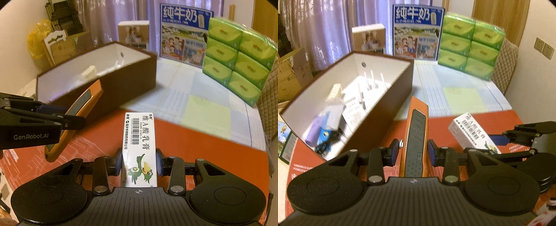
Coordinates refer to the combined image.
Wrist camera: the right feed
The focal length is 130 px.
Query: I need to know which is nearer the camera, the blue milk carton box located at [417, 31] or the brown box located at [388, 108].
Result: brown box
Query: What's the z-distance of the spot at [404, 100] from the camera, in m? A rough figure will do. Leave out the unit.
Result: 0.40
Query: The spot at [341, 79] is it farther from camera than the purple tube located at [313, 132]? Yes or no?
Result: yes
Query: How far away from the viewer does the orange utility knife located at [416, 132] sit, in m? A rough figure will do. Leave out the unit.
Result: 0.15
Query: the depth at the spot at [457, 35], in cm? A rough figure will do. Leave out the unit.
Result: 45
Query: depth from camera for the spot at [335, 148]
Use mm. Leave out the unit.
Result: 275
